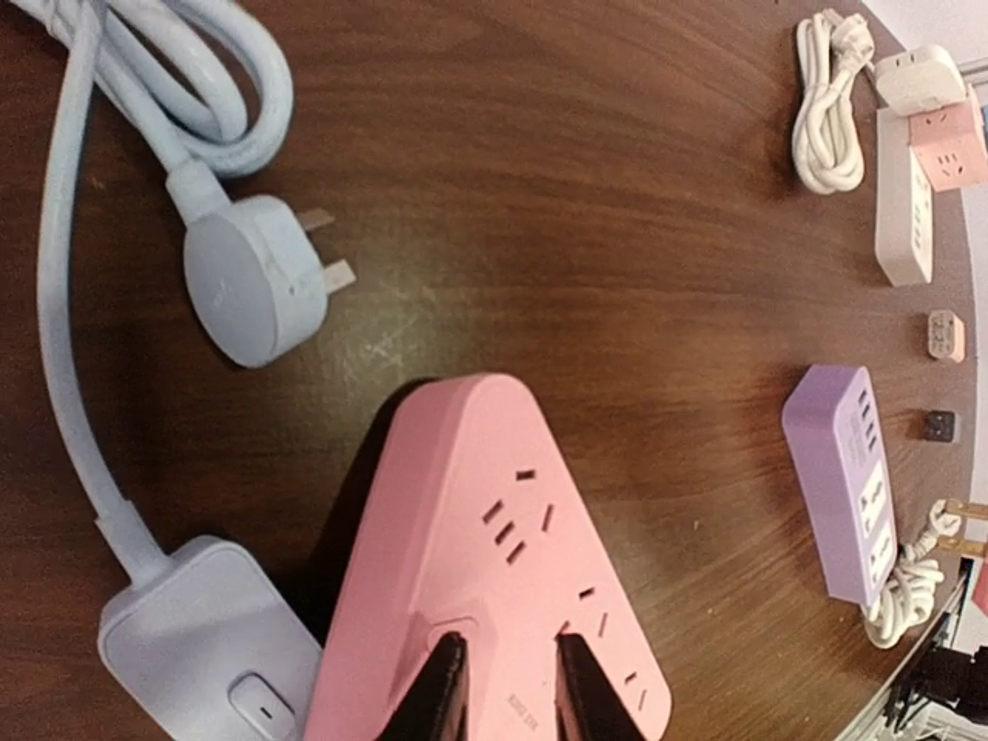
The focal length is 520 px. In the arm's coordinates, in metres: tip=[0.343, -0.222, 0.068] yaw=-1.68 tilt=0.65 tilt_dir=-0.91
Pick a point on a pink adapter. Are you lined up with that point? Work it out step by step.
Pink adapter: at (479, 547)
Spot straight below the gripper: (474, 621)
Error right in the image ≈ 0.003 m
Error up in the image ≈ 0.017 m
Image right, in the arm's axes = (cos(yaw), sin(yaw)) = (cos(-1.68), sin(-1.68)) = (-0.109, -0.994)
Image up, in the arm's axes = (-sin(yaw), cos(yaw)) = (0.994, -0.109)
Move = error right × image right + error up × image up = 0.003 × (-0.109, -0.994) + 0.017 × (0.994, -0.109) = (0.017, -0.005) m
Target = tip + move = (0.343, -0.222) + (0.017, -0.005) = (0.360, -0.227) m
Distance to move = √(0.017² + (-0.005)²) = 0.018 m
Lined up (within 0.02 m)? 0.018 < 0.02, so yes
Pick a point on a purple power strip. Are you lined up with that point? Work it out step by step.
Purple power strip: at (831, 425)
Spot straight below the gripper: (474, 621)
Error right in the image ≈ 0.186 m
Error up in the image ≈ 0.037 m
Image right, in the arm's axes = (cos(yaw), sin(yaw)) = (cos(-1.68), sin(-1.68)) = (-0.109, -0.994)
Image up, in the arm's axes = (-sin(yaw), cos(yaw)) = (0.994, -0.109)
Move = error right × image right + error up × image up = 0.186 × (-0.109, -0.994) + 0.037 × (0.994, -0.109) = (0.017, -0.189) m
Target = tip + move = (0.343, -0.222) + (0.017, -0.189) = (0.360, -0.411) m
Distance to move = √(0.017² + (-0.189)²) = 0.190 m
Lined up (within 0.02 m)? 0.190 ≥ 0.02, so no
